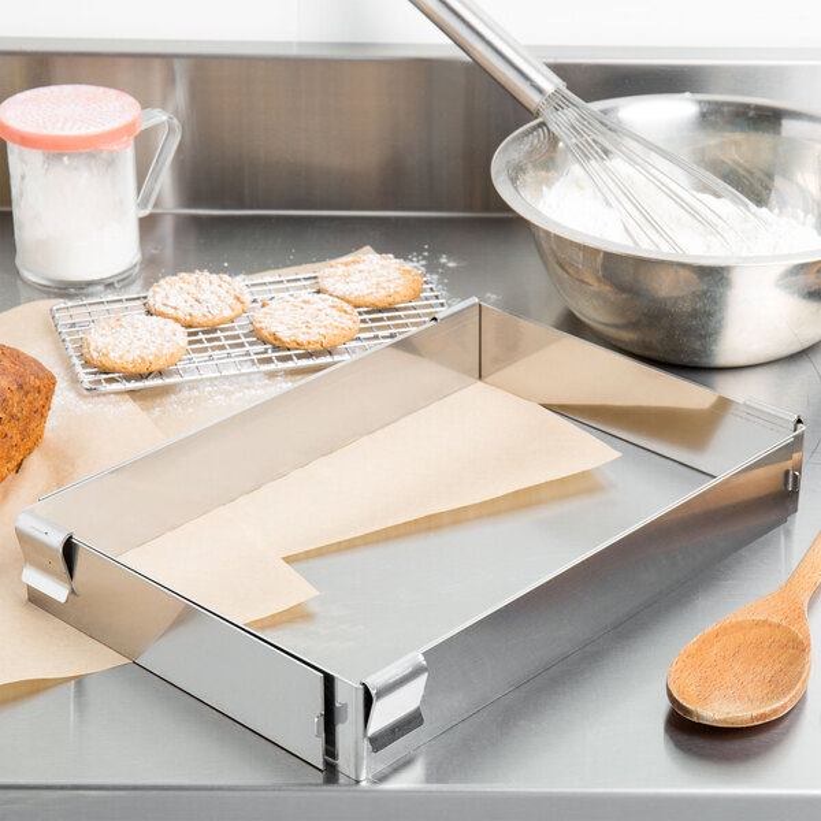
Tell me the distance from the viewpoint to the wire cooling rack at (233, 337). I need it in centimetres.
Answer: 143 cm.
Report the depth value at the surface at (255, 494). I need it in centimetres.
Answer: 127 cm.
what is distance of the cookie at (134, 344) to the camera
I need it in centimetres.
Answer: 135 cm.
